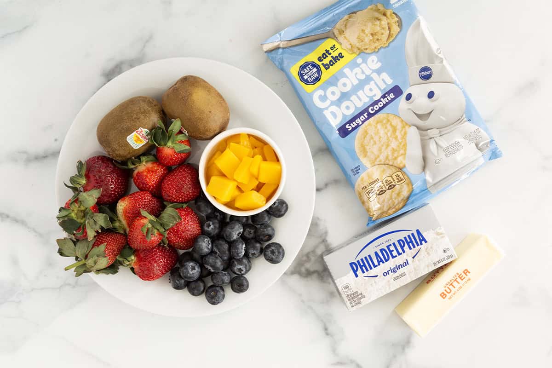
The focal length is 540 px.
**distance camera the stick of butter at (449,284)
Give it in mm. Just the number.**
551

**Less than 700mm from the camera: is that where the small white bowl at (209,154) is? Reply YES or NO.**
YES

**Next, the distance between the cream cheese box at (388,256) and the small white bowl at (209,154). Give it in mm. Just the number.**
211

